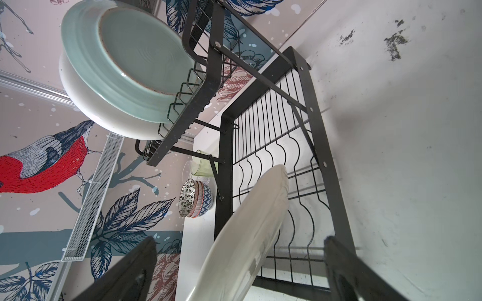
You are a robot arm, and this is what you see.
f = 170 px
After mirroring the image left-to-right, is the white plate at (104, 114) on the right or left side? right
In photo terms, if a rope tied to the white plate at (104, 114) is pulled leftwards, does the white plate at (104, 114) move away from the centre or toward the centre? away from the centre
